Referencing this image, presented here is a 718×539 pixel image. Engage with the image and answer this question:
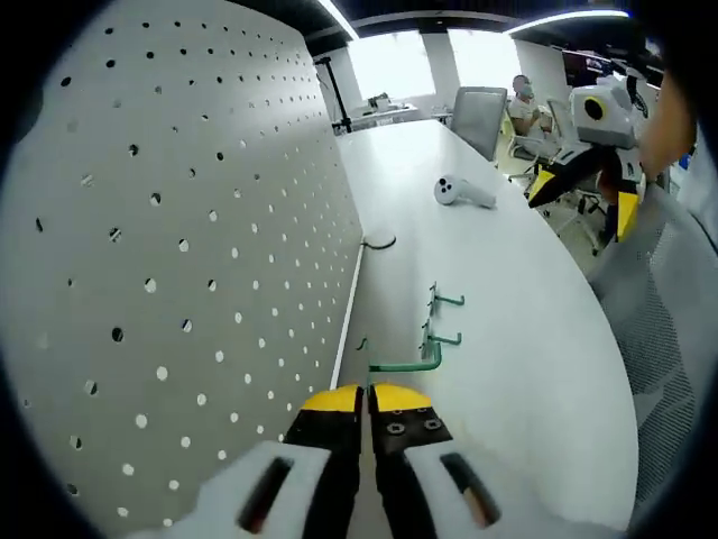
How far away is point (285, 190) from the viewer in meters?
0.179

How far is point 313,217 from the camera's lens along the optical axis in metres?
0.227

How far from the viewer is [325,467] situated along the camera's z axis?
0.047 meters

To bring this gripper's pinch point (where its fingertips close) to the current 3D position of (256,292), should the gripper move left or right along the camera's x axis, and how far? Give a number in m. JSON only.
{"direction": "left", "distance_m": 0.063}

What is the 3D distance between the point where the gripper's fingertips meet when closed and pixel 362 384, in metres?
0.124

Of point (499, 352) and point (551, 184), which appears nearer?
point (551, 184)

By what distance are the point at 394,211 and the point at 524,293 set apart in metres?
0.310

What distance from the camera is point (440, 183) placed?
0.450 meters

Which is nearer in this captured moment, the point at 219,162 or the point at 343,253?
the point at 219,162

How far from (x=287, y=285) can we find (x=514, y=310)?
253 mm

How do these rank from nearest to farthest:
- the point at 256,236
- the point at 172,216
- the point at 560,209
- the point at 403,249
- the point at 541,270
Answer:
the point at 172,216
the point at 256,236
the point at 541,270
the point at 403,249
the point at 560,209

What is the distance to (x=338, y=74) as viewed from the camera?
3612 millimetres

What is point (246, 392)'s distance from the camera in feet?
0.373

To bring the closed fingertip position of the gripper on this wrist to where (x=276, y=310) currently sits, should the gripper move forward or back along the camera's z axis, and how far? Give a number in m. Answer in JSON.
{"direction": "forward", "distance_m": 0.033}

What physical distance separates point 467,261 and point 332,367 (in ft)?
0.776

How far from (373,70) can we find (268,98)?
5.503m

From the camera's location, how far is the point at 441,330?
0.255 meters

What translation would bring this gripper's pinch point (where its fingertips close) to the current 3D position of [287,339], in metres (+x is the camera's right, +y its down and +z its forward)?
(-0.053, -0.002, 0.042)

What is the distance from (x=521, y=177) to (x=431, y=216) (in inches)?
97.61

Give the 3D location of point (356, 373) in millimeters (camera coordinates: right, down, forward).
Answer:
(-7, 107, 243)

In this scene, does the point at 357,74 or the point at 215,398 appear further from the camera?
the point at 357,74

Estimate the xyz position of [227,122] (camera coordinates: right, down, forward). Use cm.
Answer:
(-8.3, -9.3, 10.6)

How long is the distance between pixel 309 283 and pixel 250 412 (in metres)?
0.124

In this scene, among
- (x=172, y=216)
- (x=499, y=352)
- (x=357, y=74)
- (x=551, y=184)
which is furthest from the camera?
(x=357, y=74)

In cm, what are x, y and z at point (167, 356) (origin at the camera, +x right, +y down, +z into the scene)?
(-8.2, 3.4, 7.0)

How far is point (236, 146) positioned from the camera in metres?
0.117

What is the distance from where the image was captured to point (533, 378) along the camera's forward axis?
6.98 inches
